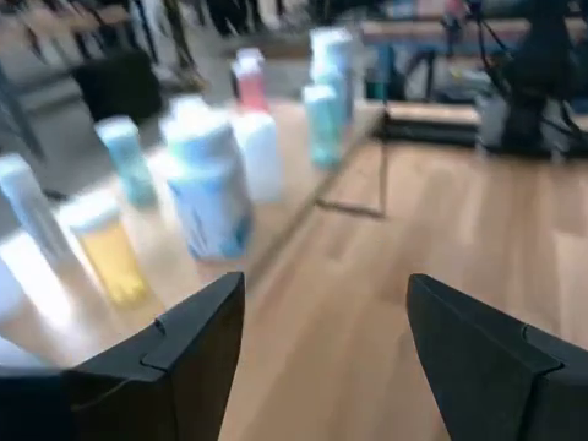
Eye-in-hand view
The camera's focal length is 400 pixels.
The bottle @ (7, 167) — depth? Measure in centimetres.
approx. 22.7 cm

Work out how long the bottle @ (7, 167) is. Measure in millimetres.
approx. 76 mm

